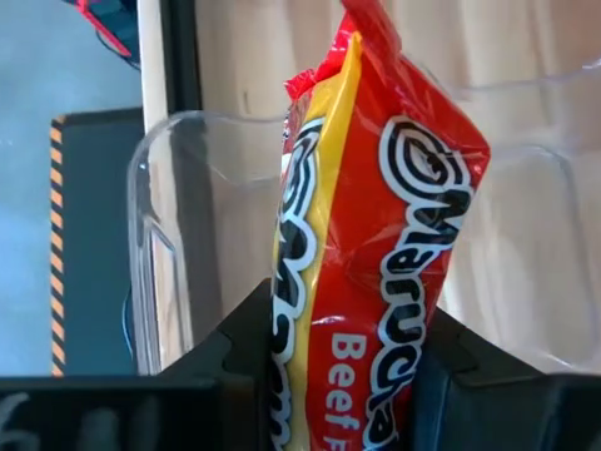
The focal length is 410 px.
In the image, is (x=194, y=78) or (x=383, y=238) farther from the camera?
(x=194, y=78)

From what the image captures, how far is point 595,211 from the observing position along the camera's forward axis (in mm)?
252

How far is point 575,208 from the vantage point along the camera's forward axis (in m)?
0.253

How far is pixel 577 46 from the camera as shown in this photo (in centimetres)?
26.1

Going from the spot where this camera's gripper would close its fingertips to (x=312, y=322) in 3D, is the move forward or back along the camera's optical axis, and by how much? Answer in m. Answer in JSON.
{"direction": "back", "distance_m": 0.044}

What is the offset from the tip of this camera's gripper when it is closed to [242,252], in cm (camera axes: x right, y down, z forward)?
(-4.7, -0.2, 16.1)

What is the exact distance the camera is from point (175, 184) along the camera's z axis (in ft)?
0.869

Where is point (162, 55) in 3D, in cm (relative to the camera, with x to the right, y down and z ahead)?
(-9.4, -11.5, 27.3)

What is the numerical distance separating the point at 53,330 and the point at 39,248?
0.239 meters

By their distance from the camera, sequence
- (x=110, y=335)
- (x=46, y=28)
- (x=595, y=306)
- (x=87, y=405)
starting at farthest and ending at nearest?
(x=46, y=28) → (x=110, y=335) → (x=595, y=306) → (x=87, y=405)

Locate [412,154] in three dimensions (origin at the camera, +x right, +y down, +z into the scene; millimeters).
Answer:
(17, -11, 61)

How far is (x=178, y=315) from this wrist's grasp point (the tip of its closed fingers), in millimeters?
175

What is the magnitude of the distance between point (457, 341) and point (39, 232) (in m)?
1.341

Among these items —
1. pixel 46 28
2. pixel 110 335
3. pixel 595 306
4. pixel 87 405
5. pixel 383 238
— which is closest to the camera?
pixel 87 405

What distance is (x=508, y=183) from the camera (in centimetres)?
25.8

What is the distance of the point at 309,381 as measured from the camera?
6.7 centimetres

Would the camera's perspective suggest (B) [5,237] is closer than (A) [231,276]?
No

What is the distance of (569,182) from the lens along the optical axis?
255 mm

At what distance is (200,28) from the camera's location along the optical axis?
0.288 meters

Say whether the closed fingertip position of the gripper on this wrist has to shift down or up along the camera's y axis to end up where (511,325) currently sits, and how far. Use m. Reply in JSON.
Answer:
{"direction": "down", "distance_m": 0.042}

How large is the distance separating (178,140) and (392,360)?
23.7 cm

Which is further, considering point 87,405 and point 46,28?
point 46,28

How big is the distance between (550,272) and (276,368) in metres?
0.241

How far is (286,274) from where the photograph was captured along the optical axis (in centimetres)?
6.8

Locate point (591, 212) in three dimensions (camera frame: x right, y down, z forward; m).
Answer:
(0.181, -0.008, 0.252)

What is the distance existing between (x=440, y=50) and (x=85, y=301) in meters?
1.108

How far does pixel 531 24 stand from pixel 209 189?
0.780 ft
